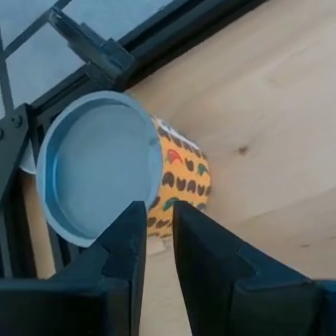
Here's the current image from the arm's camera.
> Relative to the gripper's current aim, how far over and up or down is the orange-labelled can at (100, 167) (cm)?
left 2.2, then up 0.4
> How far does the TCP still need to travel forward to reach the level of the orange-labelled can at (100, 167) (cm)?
3.4
